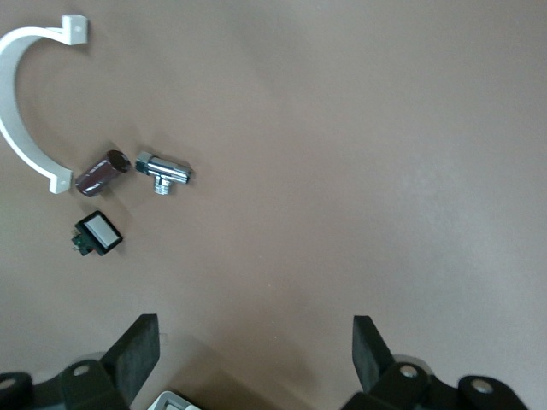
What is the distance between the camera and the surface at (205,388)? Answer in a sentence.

The camera is 52.1 cm from the surface at (205,388).

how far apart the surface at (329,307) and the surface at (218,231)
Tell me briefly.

Roughly 16.9 cm in a straight line.

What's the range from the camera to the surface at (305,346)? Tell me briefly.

45.0 cm from the camera.

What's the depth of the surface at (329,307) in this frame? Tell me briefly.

Somewhere near 41.8 cm.

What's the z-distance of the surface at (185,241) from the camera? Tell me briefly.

Approximately 41.6 cm.

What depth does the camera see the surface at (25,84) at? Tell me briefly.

Looks like 37.1 cm.

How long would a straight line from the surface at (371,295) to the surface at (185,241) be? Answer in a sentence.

It's about 23.8 cm.

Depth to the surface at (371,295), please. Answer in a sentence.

I'd say 40.0 cm.

